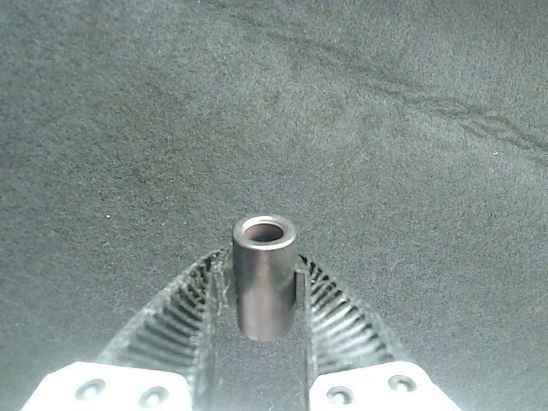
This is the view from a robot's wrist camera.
**Estimate how far the surface at <169, 170> lies from the upright grey sleeve at <264, 283> in the physical scene. Use inches.**
about 3.2 in

**distance from camera to the upright grey sleeve at <264, 283>? Use inches.**
about 4.5 in

**What's the camera depth reading for the surface at <477, 293>? Use inches.**
about 8.4 in

